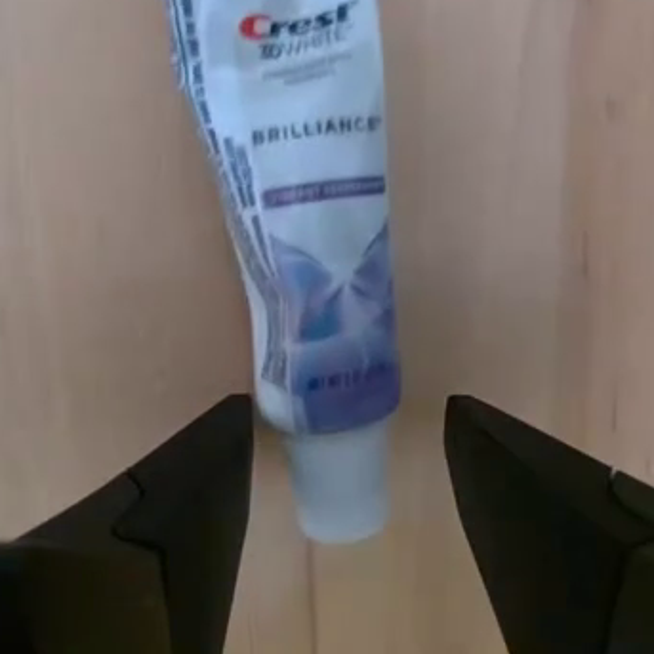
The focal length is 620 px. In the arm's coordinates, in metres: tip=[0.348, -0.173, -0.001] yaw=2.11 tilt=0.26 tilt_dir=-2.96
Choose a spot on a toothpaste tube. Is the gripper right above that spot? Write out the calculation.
Toothpaste tube: pixel (302, 239)
Where the gripper would land: (353, 428)
Gap right in the image ≈ -0.011 m
Gap up in the image ≈ 0.032 m
Image right, in the arm's axes = (cos(yaw), sin(yaw)) = (cos(2.11), sin(2.11)) = (-0.513, 0.858)
Image up, in the arm's axes = (-sin(yaw), cos(yaw)) = (-0.858, -0.513)
Move = gap right × image right + gap up × image up = -0.011 × (-0.513, 0.858) + 0.032 × (-0.858, -0.513) = (-0.022, -0.026) m
Target = tip + move = (0.348, -0.173) + (-0.022, -0.026) = (0.326, -0.199) m
Length of the move = √((-0.022)² + (-0.026)²) = 0.034 m
Lined up (within 0.02 m)? 0.034 ≥ 0.02, so no
